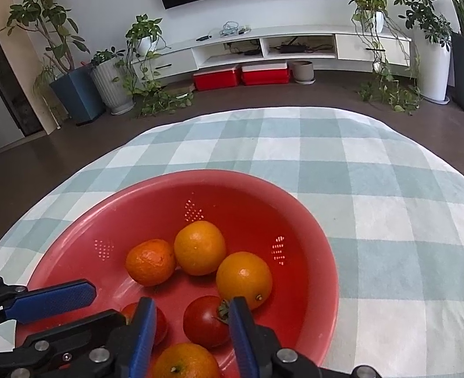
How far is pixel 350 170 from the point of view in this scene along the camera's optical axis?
0.266 meters

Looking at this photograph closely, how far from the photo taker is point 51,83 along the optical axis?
1991 millimetres

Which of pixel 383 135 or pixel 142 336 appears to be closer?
pixel 142 336

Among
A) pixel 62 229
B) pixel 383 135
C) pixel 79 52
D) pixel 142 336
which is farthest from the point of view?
pixel 79 52

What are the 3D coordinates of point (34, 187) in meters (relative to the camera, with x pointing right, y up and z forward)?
(-1.402, 0.069, 1.584)

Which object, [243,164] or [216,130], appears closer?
[243,164]

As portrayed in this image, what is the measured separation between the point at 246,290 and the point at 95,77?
2.386 metres

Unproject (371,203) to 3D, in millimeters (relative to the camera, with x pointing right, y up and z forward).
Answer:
(128, -8, 226)

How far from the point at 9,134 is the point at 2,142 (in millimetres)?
315

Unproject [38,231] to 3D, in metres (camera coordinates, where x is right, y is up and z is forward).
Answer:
(-0.244, -0.045, 0.278)

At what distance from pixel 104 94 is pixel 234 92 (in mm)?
1105

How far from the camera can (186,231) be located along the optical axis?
0.188m

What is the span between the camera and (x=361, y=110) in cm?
143.4

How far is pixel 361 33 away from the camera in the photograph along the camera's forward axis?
4.558 feet

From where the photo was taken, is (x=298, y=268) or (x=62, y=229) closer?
(x=298, y=268)

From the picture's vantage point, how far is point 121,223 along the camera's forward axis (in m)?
0.202

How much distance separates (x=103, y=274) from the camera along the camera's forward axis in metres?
0.191

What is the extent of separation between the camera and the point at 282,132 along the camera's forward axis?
348 mm

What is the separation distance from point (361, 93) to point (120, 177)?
5.754 ft

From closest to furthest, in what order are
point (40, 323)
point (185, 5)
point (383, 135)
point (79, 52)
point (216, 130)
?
point (40, 323) < point (383, 135) < point (216, 130) < point (185, 5) < point (79, 52)

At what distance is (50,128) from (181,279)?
3154 millimetres

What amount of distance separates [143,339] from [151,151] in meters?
0.325

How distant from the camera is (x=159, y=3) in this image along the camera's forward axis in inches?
69.80
